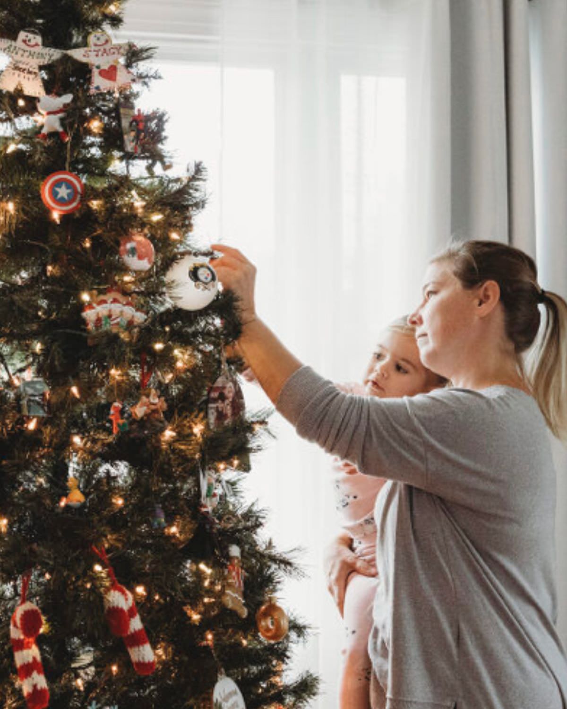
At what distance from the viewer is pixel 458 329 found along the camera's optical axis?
56.2 inches

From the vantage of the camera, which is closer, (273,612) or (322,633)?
(273,612)

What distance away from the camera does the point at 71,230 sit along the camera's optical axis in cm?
125

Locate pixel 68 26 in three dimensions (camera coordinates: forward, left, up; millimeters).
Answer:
(1310, 354, 539)

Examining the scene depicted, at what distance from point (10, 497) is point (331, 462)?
108 cm

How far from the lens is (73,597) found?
4.01 feet

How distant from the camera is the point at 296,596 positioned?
7.50 ft

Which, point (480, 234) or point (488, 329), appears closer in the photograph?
point (488, 329)

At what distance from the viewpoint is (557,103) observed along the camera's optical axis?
2549 mm

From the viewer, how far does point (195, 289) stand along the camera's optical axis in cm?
124

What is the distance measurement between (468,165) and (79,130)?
154 cm

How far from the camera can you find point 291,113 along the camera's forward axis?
7.75 ft

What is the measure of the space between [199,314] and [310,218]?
3.79 feet

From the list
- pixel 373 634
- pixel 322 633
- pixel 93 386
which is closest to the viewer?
pixel 93 386

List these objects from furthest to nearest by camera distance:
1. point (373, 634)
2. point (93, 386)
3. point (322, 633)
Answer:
point (322, 633) → point (373, 634) → point (93, 386)

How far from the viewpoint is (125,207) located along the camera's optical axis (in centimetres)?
126

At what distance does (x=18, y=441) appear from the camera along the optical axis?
3.99ft

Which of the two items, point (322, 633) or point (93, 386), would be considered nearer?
point (93, 386)

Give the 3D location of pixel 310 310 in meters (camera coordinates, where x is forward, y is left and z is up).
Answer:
(2.35, -0.08, 0.13)

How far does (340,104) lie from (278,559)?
1485 mm

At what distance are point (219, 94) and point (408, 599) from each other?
1.67 metres

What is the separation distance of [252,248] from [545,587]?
1325 millimetres

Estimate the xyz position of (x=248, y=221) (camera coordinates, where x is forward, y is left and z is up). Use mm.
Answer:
(2357, 103, 394)
